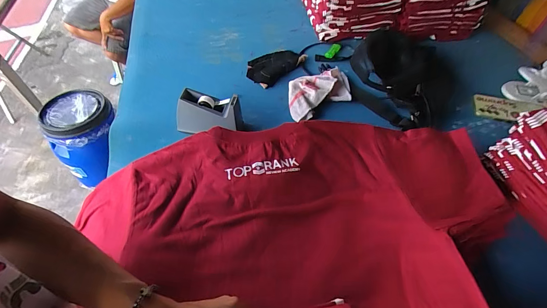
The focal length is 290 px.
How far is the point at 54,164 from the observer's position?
5.452ft

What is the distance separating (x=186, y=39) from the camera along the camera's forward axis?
0.921m

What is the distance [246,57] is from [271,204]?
49.8 centimetres

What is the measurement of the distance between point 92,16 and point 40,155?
0.846 meters

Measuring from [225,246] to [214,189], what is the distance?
3.93 inches

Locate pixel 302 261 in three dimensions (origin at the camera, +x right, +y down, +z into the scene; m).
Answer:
(0.044, 0.164, 0.450)

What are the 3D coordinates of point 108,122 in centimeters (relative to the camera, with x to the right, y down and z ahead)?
(-68.9, -13.3, 123.4)

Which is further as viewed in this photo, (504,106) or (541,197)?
(504,106)

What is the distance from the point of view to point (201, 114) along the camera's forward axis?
61.5cm

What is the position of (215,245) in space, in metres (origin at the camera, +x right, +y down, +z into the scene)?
(-0.090, 0.142, 0.458)

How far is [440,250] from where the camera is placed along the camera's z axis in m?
0.434

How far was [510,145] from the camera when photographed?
54.0 centimetres

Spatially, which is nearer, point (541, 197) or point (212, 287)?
point (212, 287)

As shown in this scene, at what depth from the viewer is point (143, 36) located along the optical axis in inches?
39.77

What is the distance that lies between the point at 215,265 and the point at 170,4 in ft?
3.355

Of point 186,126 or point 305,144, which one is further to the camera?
point 186,126

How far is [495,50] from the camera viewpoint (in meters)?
0.875

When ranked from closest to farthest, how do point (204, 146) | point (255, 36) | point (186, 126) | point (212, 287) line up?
point (212, 287) < point (204, 146) < point (186, 126) < point (255, 36)

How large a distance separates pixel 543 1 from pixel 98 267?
1.340 metres

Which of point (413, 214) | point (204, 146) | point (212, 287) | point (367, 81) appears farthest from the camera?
point (367, 81)

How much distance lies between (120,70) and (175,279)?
1875 mm

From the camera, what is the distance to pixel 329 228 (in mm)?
478

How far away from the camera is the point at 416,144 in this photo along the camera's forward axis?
0.571 metres
